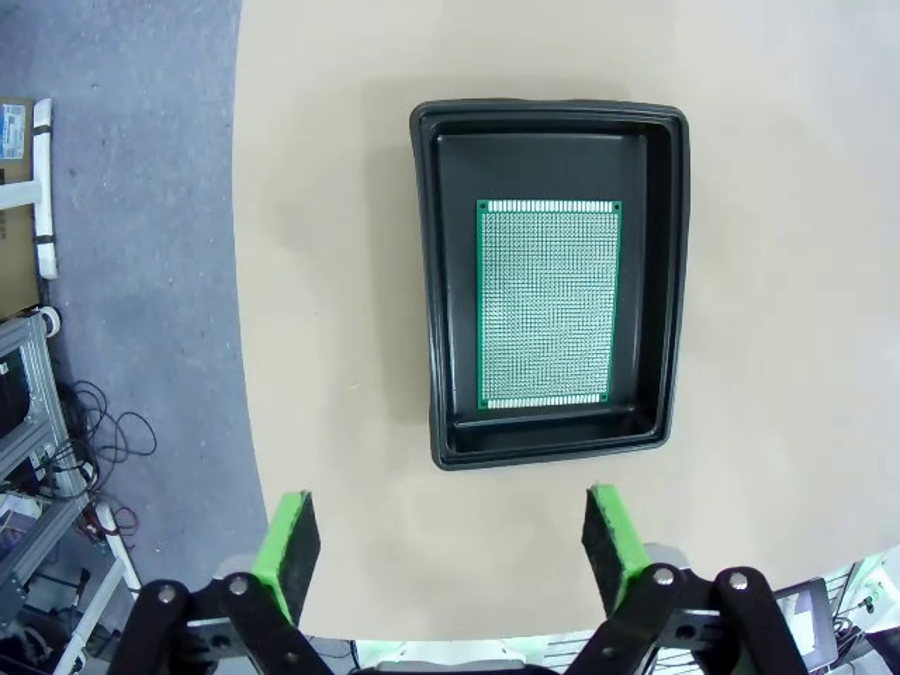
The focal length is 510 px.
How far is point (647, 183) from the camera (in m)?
0.251
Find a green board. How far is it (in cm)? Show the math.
Location: (549, 252)
Endpoints: (478, 304), (615, 304)
Size in pixels = 615 - 478 = 137 px
Real size ≈ 7.8 cm
Distance from the camera = focal length · real size / size in pixels = 510 · 7.8 / 137 = 29.0 cm
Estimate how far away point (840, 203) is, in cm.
26.3
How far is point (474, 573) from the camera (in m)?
0.342
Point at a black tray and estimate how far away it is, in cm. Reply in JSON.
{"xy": [504, 148], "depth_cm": 24.4}
